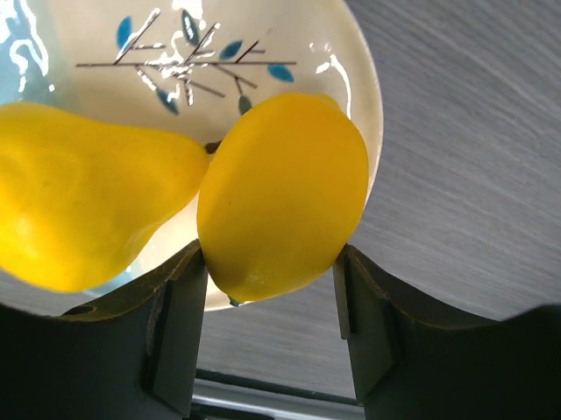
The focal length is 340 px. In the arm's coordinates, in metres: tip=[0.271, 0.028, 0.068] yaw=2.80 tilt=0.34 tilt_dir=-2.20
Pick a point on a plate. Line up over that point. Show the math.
Plate: at (263, 45)
Going straight down, the gripper lands at: (275, 250)
Offset right in the picture ≈ -0.002 m
Offset up in the picture ≈ 0.077 m
Picture right, in the arm's axes = (cos(yaw), sin(yaw)) = (cos(2.80), sin(2.80)) = (-0.942, 0.335)
Picture up, in the arm's axes = (-sin(yaw), cos(yaw)) = (-0.335, -0.942)
Move = offset right × picture right + offset up × picture up = -0.002 × (-0.942, 0.335) + 0.077 × (-0.335, -0.942) = (-0.024, -0.073) m
Target = tip + move = (0.271, 0.028) + (-0.024, -0.073) = (0.247, -0.045) m
Distance to move = √((-0.024)² + (-0.073)²) = 0.077 m
Lined up already (within 0.02 m)? 0.077 ≥ 0.02, so no
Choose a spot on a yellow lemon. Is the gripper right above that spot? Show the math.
Yellow lemon: at (285, 192)
Going straight down, the gripper lands at: (275, 250)
Offset right in the picture ≈ 0.002 m
Offset up in the picture ≈ 0.037 m
Picture right, in the arm's axes = (cos(yaw), sin(yaw)) = (cos(2.80), sin(2.80)) = (-0.942, 0.335)
Picture up, in the arm's axes = (-sin(yaw), cos(yaw)) = (-0.335, -0.942)
Move = offset right × picture right + offset up × picture up = 0.002 × (-0.942, 0.335) + 0.037 × (-0.335, -0.942) = (-0.014, -0.034) m
Target = tip + move = (0.271, 0.028) + (-0.014, -0.034) = (0.257, -0.006) m
Distance to move = √((-0.014)² + (-0.034)²) = 0.037 m
Lined up (within 0.02 m)? 0.037 ≥ 0.02, so no
